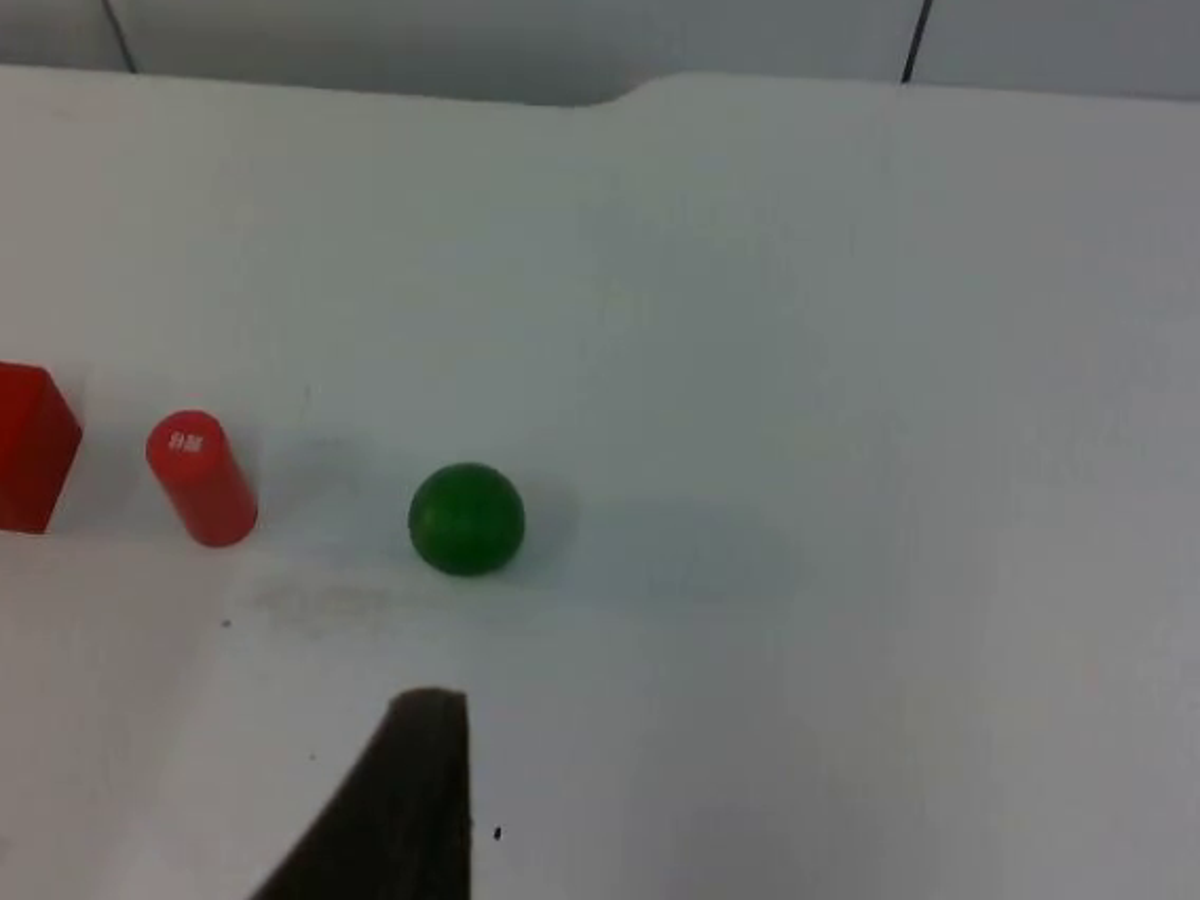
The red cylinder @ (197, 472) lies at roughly 46.4 centimeters from the camera.
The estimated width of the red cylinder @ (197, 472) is 2.6 centimeters.
